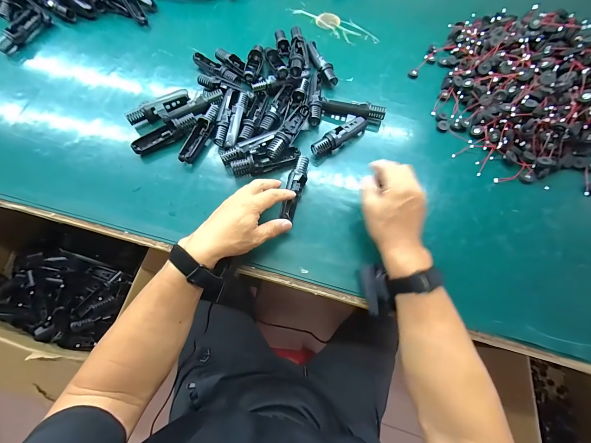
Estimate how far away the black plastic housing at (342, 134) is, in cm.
48.9
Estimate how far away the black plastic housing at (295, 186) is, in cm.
44.9
